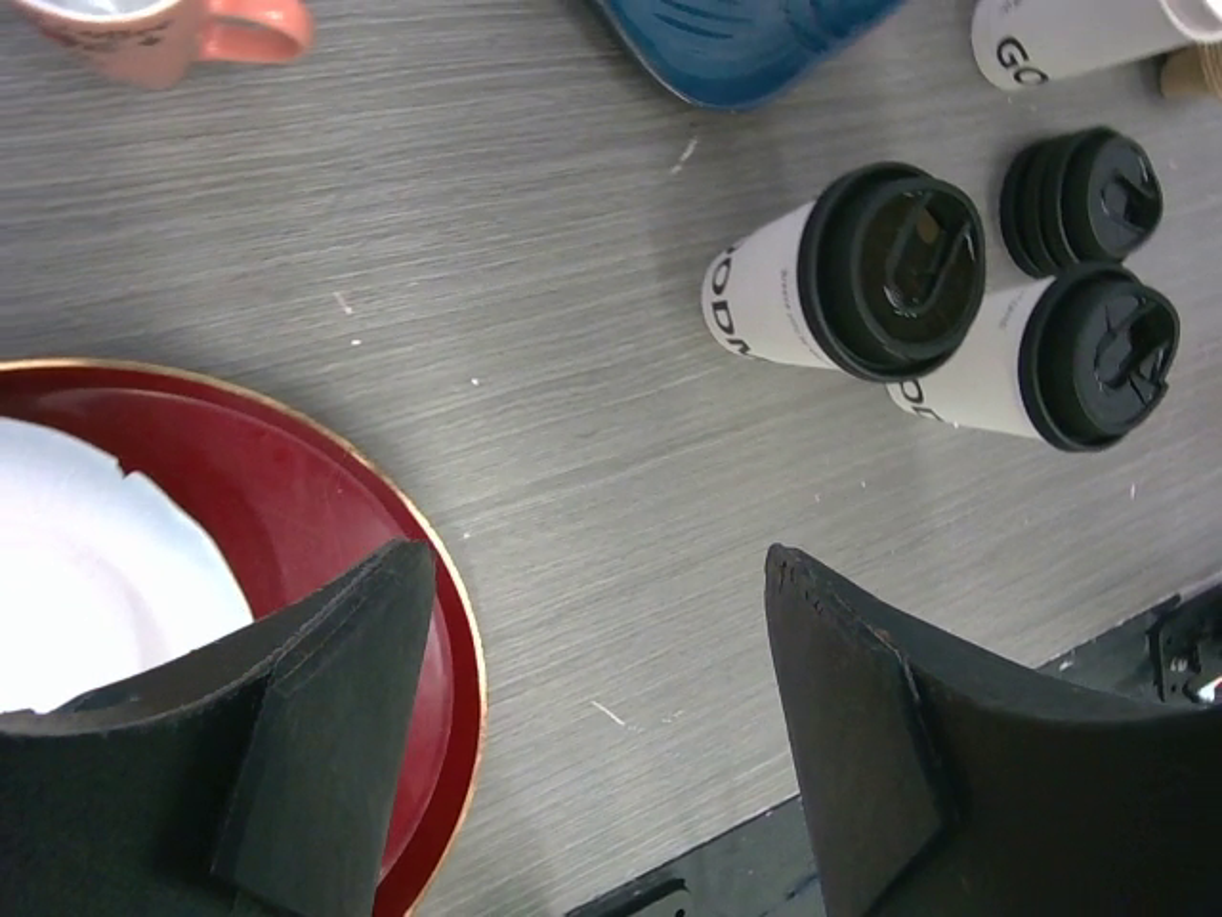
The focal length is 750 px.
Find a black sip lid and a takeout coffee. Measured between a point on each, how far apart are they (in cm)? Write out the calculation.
Black sip lid: pixel (1079, 191), depth ≈ 43.3 cm
Takeout coffee: pixel (860, 285), depth ≈ 28.3 cm
Gap in the image plane ≈ 20.1 cm
Depth gap = 43.3 - 28.3 = 15.0 cm
Straight-line distance = √(gap in the image plane² + depth gap²) = √(20.1² + 15.0²) = 25.1 cm
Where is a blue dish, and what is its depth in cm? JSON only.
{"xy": [732, 56], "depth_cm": 37.4}
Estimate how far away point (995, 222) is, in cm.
47.1
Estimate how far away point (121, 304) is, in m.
0.296
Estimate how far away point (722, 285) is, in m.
0.368
